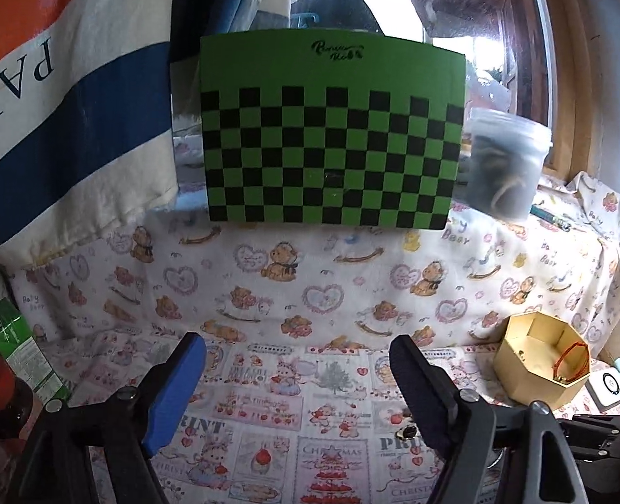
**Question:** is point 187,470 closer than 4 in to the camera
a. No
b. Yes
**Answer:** a

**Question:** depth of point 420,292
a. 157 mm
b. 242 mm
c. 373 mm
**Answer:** b

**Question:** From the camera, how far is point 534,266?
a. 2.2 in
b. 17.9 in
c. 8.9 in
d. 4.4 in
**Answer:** c

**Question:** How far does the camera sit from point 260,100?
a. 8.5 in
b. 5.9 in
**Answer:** b

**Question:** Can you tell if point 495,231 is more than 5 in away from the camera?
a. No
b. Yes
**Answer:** b

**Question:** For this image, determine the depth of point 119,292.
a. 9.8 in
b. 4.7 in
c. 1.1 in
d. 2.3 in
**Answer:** a

